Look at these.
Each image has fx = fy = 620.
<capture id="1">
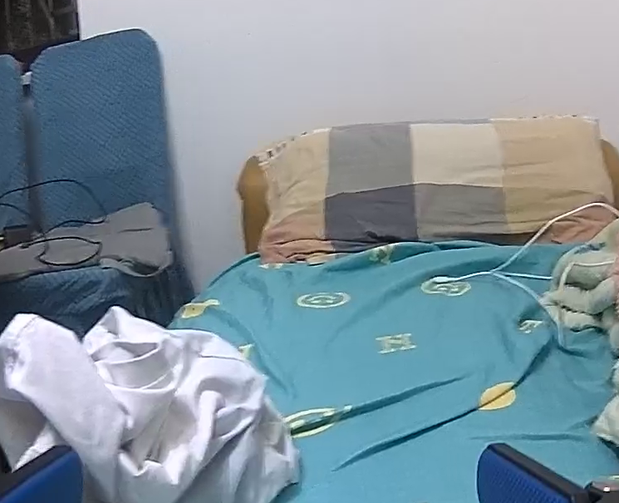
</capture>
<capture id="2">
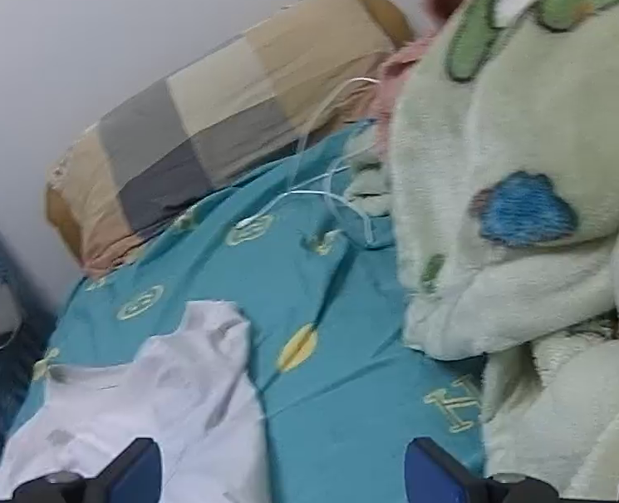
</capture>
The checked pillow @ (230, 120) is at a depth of 1.06 meters.
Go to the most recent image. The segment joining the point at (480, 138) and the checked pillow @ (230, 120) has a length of 0.77 meters.
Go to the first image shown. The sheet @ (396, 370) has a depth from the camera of 0.65 meters.
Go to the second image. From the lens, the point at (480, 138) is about 0.35 meters away.
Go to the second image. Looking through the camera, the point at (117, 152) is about 1.11 meters away.
